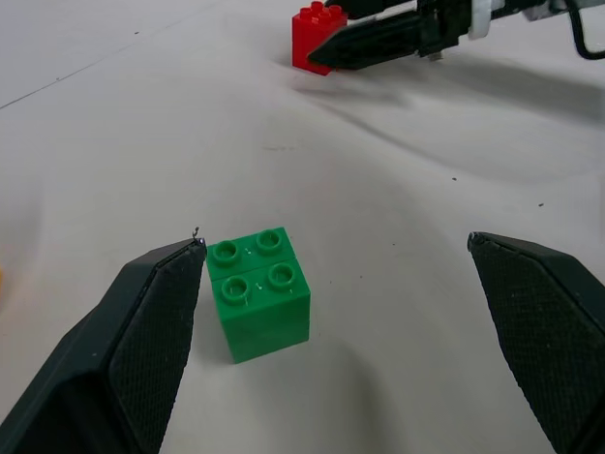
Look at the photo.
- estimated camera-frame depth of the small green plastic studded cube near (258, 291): 5.1 inches
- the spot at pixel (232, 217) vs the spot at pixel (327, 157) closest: The spot at pixel (232, 217)
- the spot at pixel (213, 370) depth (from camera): 5.9 inches
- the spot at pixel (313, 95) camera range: 11.2 inches
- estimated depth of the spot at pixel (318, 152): 9.5 inches
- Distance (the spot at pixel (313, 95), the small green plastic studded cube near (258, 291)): 7.7 inches
